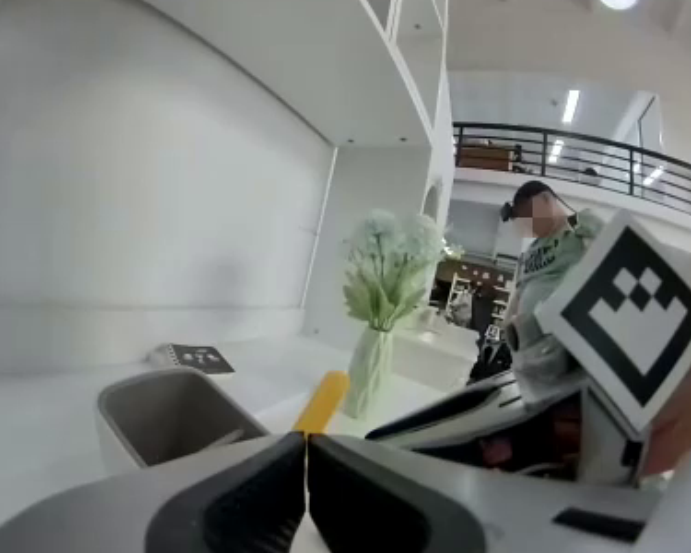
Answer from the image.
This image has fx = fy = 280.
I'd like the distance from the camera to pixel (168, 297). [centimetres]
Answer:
Depth: 38.0 centimetres.
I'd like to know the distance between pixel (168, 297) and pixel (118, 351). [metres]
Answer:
It's about 0.112 metres.
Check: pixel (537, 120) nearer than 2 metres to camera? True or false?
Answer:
false
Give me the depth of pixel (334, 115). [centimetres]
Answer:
About 53.9 centimetres from the camera.
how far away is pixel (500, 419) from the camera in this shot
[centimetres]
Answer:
The camera is 10.9 centimetres from pixel (500, 419).
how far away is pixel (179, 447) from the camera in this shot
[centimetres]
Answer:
It's about 18.1 centimetres away.
